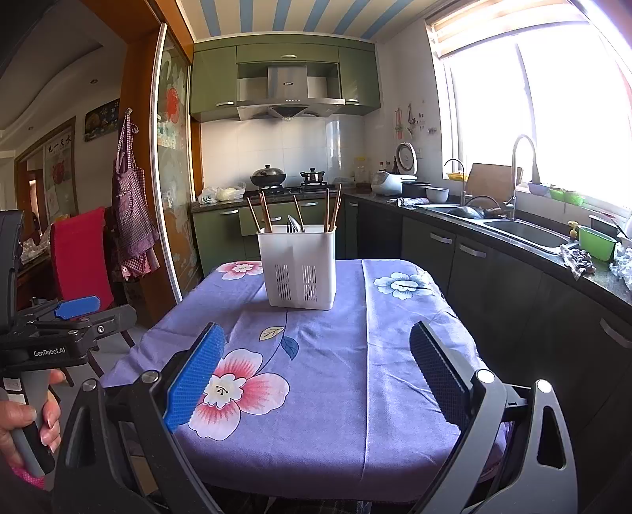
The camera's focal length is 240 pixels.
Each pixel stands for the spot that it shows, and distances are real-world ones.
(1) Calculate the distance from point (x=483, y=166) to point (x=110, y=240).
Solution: They're about 2.90 m apart.
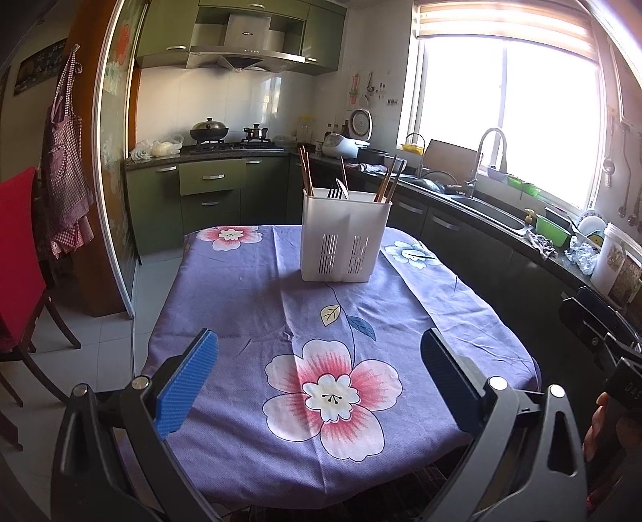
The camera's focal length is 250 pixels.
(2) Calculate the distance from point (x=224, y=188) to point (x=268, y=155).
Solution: They're about 0.43 m apart.
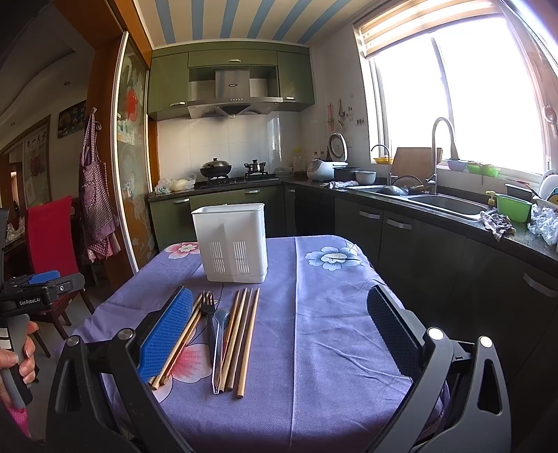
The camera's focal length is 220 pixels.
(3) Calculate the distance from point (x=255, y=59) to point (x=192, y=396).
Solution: They're about 2.52 m apart.
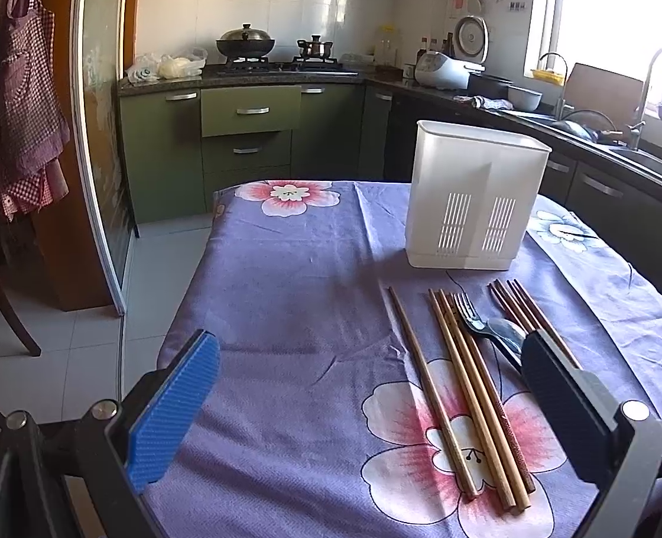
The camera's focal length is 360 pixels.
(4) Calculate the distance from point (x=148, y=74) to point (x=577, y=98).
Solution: They're about 2.03 m apart.
